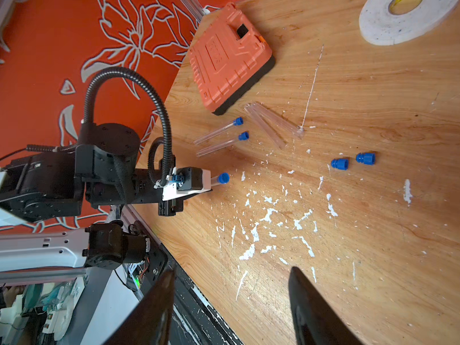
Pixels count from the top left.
Prompt: vector from the fingertips to the test tube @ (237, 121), camera axes (x right, y down, z forward), in m?
Response: (0.011, -0.152, 0.352)

Prompt: Estimate the blue stopper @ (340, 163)'s position minus the fingertip point, component-wise along the camera axes x right, y down, z forward, in m.
Response: (0.161, -0.057, 0.193)

